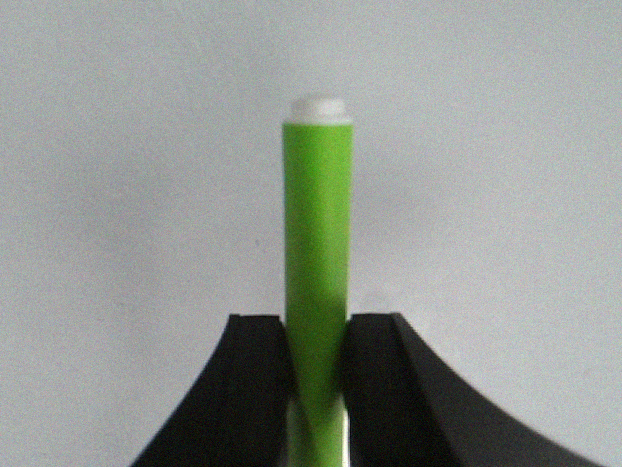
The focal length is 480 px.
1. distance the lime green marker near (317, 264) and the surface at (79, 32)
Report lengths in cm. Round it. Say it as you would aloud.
fifteen centimetres
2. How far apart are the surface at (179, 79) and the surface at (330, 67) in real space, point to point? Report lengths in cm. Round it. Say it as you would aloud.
six centimetres
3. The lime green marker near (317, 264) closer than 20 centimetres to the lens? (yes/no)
yes
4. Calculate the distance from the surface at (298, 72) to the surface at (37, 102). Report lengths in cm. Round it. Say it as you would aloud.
ten centimetres
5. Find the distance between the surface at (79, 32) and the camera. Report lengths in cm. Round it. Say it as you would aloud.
eighteen centimetres
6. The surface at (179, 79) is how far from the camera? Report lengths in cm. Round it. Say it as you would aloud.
eighteen centimetres
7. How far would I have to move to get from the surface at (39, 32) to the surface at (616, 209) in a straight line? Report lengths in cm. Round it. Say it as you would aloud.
twenty-three centimetres
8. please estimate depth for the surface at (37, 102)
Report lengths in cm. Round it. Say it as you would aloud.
eighteen centimetres
